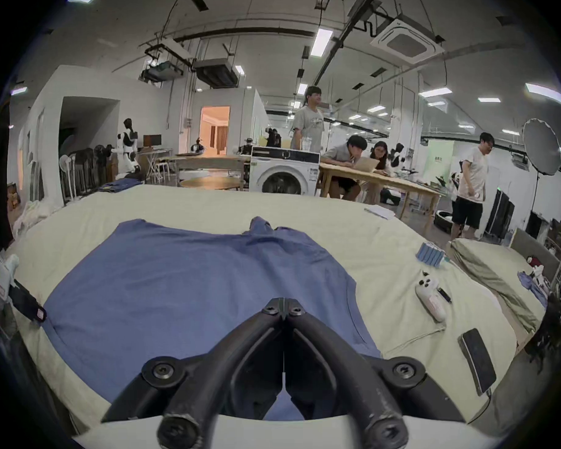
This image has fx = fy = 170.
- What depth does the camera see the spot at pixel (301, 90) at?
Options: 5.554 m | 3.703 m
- 5.554 m
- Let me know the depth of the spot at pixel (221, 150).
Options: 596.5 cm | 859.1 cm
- 596.5 cm
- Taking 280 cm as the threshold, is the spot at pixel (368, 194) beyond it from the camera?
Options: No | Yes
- No
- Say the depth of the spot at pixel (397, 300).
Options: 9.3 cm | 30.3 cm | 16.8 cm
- 30.3 cm
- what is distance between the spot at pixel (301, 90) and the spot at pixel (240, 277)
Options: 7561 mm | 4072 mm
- 7561 mm
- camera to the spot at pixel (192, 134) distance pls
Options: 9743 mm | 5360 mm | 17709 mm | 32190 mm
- 5360 mm
